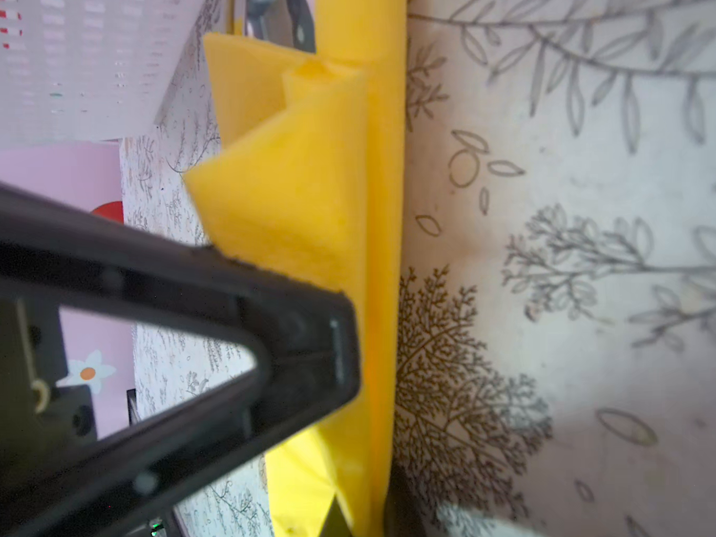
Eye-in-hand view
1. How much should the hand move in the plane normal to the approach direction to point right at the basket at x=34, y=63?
left 16.9 centimetres and up 10.3 centimetres
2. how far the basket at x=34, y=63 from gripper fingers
24.7 centimetres
